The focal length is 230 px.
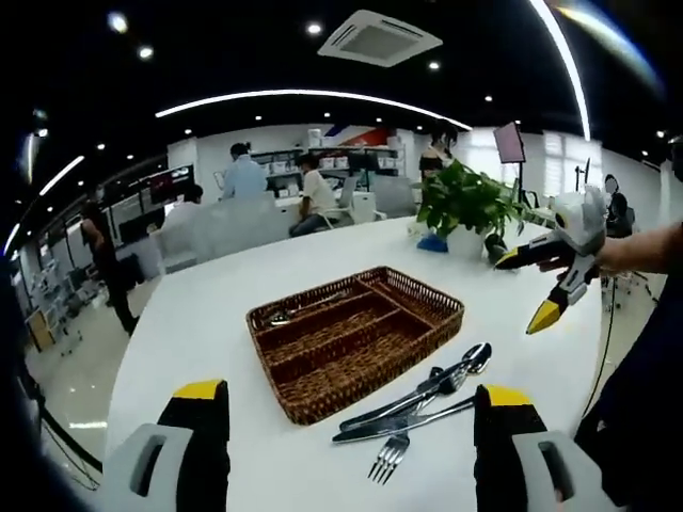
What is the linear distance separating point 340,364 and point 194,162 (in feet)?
15.750

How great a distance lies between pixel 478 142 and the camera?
13.127ft

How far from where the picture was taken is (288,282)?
631 mm

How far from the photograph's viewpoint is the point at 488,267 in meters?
0.636

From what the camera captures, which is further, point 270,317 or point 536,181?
point 536,181

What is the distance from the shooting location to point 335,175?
4.195 metres

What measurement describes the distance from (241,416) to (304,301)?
0.279 m

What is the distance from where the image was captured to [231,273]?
0.726m

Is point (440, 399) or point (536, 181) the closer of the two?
point (440, 399)

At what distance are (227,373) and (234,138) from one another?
4.758 m

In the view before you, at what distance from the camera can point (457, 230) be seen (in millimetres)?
671

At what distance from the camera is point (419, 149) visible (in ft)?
15.924

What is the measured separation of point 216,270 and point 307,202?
1.614 m

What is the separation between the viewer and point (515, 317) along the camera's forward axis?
402 mm

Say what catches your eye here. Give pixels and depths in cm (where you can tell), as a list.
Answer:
- potted green plant (470, 203): 55.7 cm
- knife (406, 422): 23.8 cm
- round white table (203, 320): 46.9 cm
- fork (393, 453): 19.9 cm
- brown wicker cutlery tray (265, 357)
- small spoon (280, 316): 42.4 cm

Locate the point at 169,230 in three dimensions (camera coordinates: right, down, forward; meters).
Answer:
(-1.579, -0.381, 1.410)

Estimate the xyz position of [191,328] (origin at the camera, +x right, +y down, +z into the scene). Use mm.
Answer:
(-401, 129, 438)

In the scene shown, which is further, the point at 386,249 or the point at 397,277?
the point at 386,249
